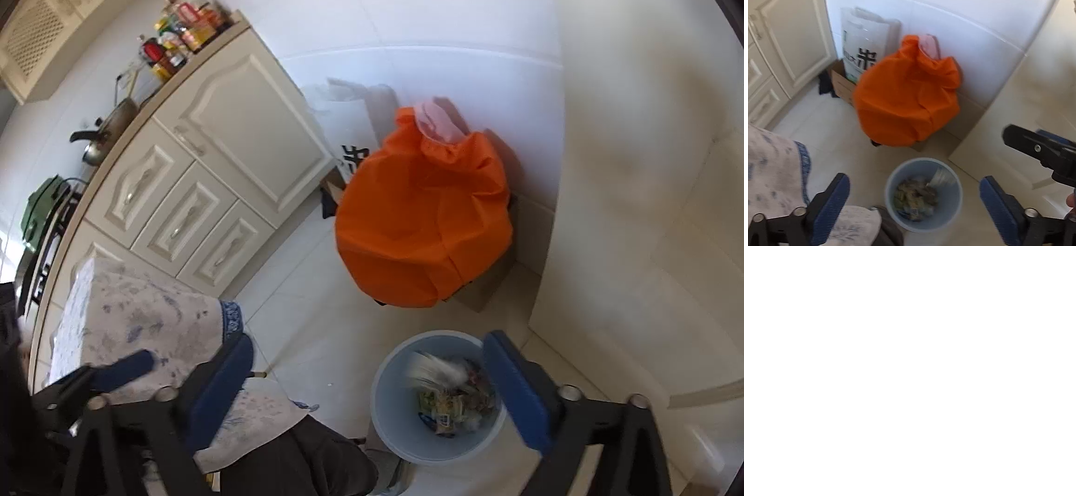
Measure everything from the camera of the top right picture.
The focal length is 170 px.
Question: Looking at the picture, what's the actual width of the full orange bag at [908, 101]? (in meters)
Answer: 0.38 m

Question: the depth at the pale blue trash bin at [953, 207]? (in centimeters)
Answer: 53 cm

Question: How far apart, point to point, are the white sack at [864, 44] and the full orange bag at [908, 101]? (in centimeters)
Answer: 28 cm

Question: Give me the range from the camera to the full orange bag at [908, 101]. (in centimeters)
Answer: 55 cm

